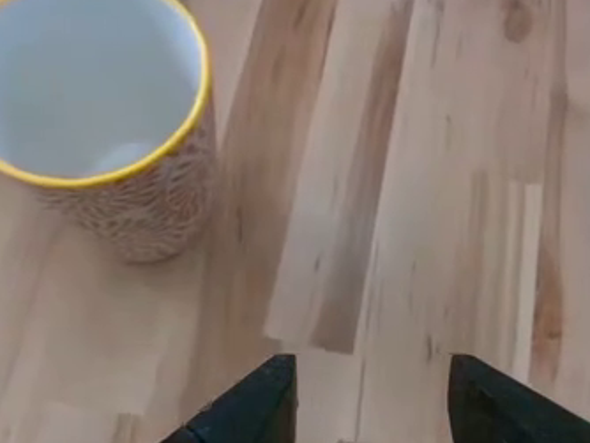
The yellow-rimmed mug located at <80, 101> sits 249 mm from the camera.
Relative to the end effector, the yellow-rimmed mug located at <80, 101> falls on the left.
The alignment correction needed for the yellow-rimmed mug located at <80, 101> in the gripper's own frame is 120 mm left and 45 mm up.
